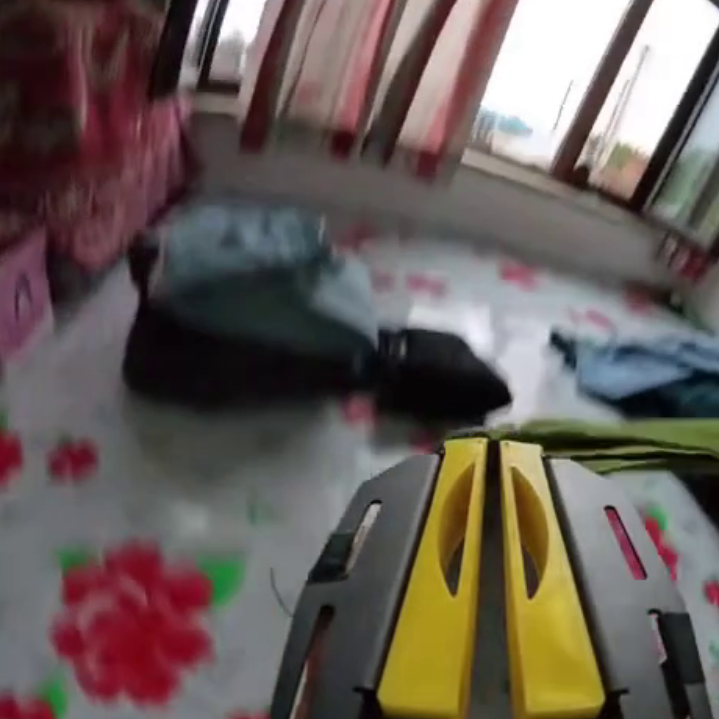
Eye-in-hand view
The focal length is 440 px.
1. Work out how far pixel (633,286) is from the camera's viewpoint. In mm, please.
approx. 2079 mm
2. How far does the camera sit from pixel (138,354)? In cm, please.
approx. 70.7 cm
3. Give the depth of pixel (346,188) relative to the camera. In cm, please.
approx. 181.4 cm
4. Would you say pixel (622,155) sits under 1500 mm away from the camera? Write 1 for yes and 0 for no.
0
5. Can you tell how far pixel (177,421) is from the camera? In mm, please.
approx. 701 mm
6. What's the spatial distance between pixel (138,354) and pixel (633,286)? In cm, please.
approx. 231.3 cm
